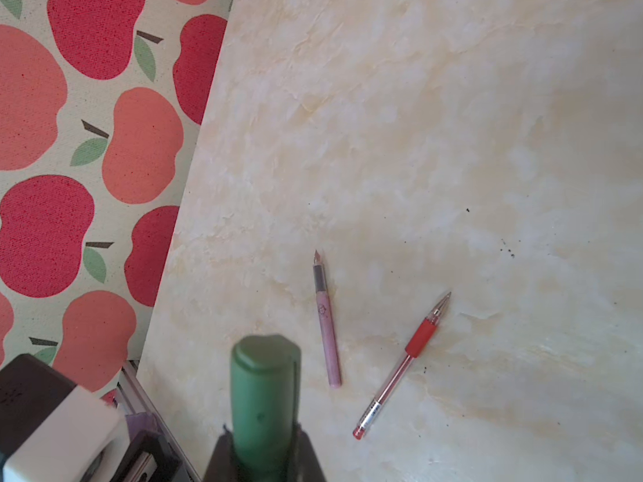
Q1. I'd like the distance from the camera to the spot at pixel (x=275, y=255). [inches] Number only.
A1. 17.9

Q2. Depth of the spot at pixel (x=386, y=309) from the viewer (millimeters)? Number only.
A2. 347

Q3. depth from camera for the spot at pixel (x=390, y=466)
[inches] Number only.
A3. 12.7

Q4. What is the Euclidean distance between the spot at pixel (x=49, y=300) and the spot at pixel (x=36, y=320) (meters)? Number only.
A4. 0.035

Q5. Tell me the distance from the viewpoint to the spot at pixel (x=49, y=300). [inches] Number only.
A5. 22.7

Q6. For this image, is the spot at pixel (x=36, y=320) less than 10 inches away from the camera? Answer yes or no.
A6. No.

